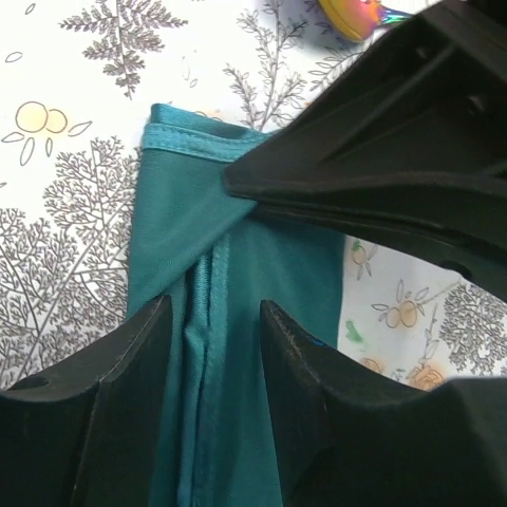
distance, fingertips to the cloth at (201, 252):
2.0 centimeters
